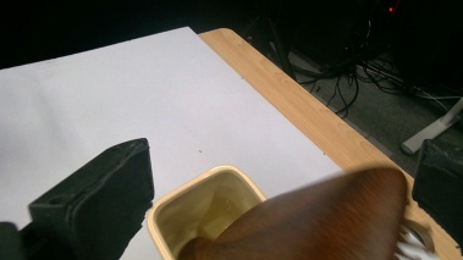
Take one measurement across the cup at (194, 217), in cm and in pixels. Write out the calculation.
Real span: about 8.1 cm
Edges: (160, 252), (240, 171)
Apparent span = sqrt((240 - 160)^2 + (252 - 171)^2) = 114 px
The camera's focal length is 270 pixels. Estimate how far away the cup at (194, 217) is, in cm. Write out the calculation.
Depth = focal length * real span / apparent span = 270 * 8.1 / 114 = 19.2 cm
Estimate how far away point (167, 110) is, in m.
0.404
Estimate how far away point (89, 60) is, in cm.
45.5
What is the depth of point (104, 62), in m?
0.455
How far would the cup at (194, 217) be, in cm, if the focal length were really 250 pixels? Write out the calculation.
Depth = focal length * real span / apparent span = 250 * 8.1 / 114 = 17.8 cm
